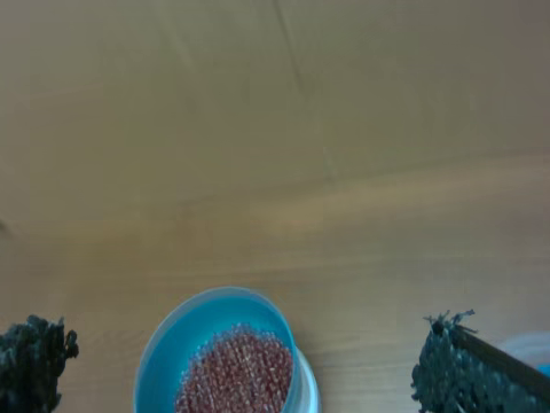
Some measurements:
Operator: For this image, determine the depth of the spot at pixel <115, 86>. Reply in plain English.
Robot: The spot at pixel <115, 86> lies at roughly 51.9 cm from the camera.
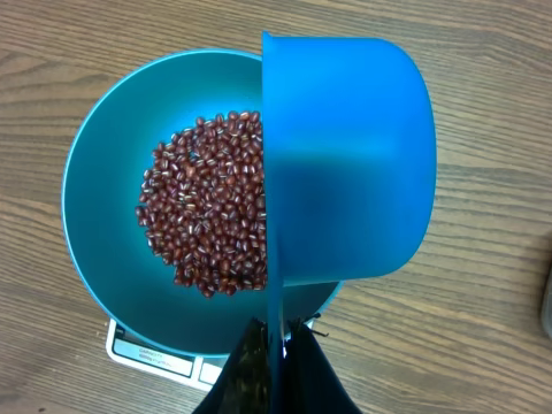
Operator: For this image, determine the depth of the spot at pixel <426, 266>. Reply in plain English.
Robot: The spot at pixel <426, 266> lies at roughly 28.9 cm from the camera.
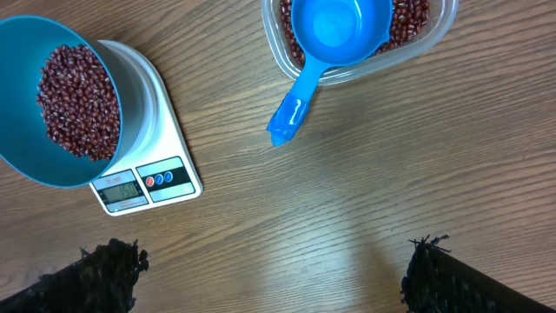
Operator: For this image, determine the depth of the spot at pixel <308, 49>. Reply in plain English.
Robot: The spot at pixel <308, 49> lies at roughly 25.0 cm from the camera.
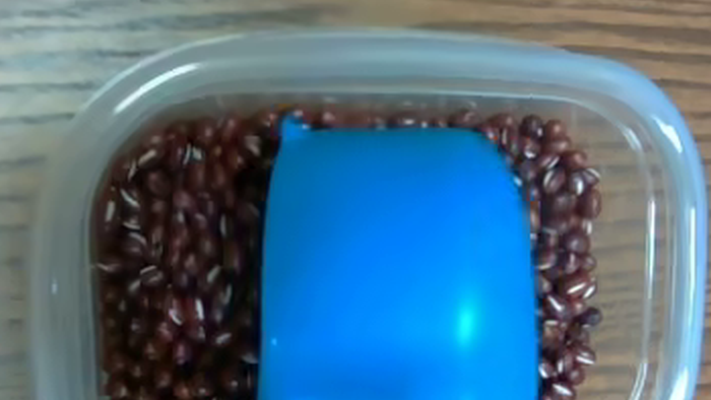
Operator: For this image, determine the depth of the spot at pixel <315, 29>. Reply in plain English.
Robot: The spot at pixel <315, 29> lies at roughly 20.8 cm from the camera.
